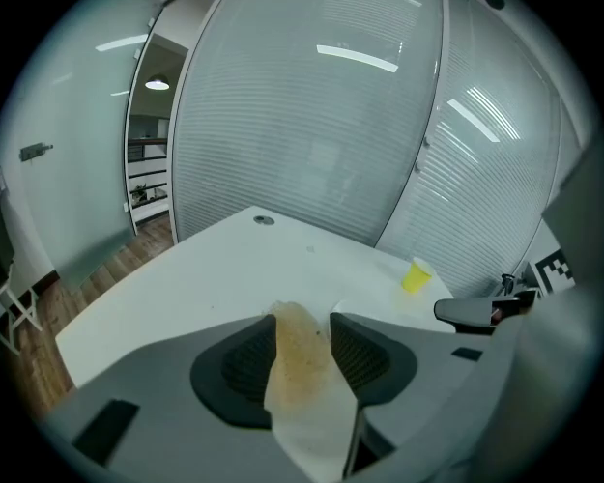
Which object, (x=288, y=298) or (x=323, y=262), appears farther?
(x=323, y=262)

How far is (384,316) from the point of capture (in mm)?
247

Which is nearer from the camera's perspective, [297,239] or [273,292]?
[273,292]

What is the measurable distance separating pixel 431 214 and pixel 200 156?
3.388 ft

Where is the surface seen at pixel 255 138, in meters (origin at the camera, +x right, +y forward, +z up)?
(-0.177, 0.475, 0.393)

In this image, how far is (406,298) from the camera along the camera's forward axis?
1.000 ft

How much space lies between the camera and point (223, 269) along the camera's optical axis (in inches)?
9.46

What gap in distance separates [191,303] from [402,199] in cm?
63.1

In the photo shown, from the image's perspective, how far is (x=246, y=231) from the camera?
1.201 ft

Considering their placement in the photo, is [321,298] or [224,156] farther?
[224,156]

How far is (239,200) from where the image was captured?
600 millimetres

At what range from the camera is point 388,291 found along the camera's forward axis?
315mm

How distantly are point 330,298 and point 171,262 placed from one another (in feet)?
0.97

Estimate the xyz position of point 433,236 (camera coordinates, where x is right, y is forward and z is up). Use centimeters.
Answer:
(56.2, 50.1, 2.2)

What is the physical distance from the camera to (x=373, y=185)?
0.48 meters

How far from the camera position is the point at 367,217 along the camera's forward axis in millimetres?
532

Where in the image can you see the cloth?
[300, 357]

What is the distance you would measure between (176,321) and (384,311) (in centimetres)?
35.0
